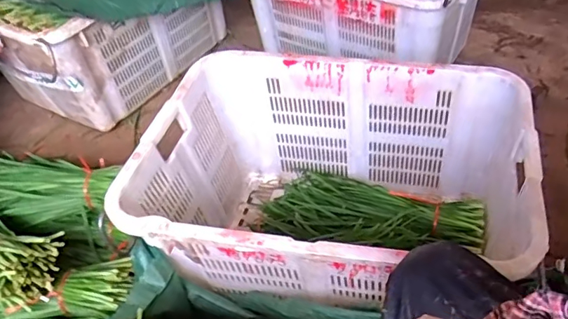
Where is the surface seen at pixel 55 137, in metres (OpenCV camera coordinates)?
(-0.650, -0.062, 1.470)

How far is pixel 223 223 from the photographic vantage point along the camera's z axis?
111.8 cm

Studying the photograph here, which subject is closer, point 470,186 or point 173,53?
point 470,186

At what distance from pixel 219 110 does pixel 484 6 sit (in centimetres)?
107.8

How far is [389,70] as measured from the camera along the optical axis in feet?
3.053

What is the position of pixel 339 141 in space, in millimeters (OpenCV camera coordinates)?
(134, -41, 1104)

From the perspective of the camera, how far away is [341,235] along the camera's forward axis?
96.3 centimetres

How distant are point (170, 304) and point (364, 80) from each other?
1.826 ft

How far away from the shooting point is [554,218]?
1030 millimetres

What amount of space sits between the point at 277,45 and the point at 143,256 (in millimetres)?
888

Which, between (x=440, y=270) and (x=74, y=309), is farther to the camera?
(x=74, y=309)

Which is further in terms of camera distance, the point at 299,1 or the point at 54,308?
the point at 299,1

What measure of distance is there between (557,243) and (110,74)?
1205 mm

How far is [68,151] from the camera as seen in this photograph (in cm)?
142.6

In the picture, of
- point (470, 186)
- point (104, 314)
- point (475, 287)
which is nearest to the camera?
point (475, 287)

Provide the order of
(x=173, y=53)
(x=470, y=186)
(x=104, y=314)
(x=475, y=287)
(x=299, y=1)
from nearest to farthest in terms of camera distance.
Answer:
1. (x=475, y=287)
2. (x=104, y=314)
3. (x=470, y=186)
4. (x=299, y=1)
5. (x=173, y=53)

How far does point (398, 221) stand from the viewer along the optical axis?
935 millimetres

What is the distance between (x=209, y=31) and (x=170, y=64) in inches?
8.18

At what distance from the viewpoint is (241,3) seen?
164.0 centimetres

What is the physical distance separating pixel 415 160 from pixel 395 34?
0.356 m

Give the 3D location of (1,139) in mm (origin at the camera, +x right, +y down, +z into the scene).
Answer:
(-821, -55, 1525)

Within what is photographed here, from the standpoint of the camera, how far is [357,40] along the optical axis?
1.294 m

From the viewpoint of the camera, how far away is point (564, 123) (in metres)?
1.224
